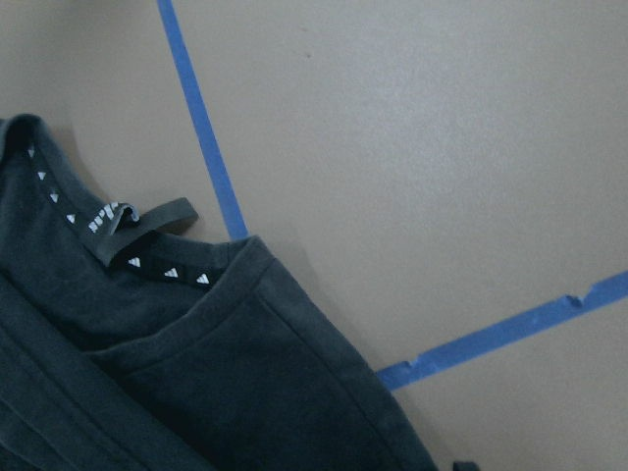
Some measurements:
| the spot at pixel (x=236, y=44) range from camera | 11 inches. |
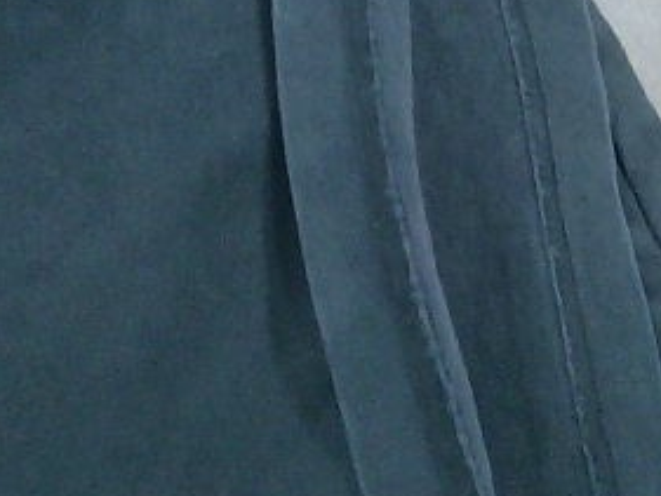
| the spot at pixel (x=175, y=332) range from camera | 9 inches. |
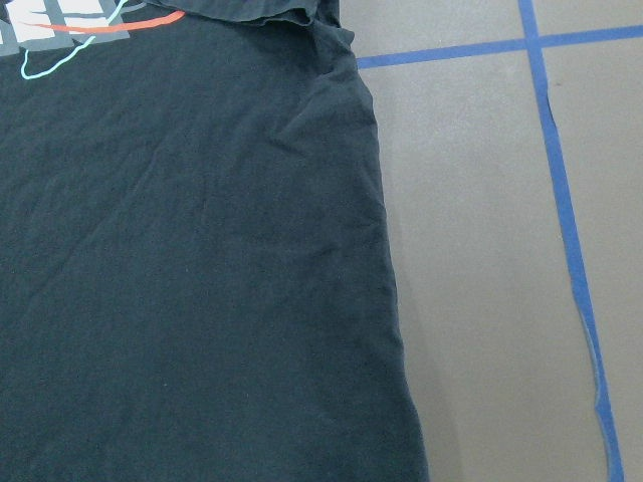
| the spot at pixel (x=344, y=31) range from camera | 14 inches. |
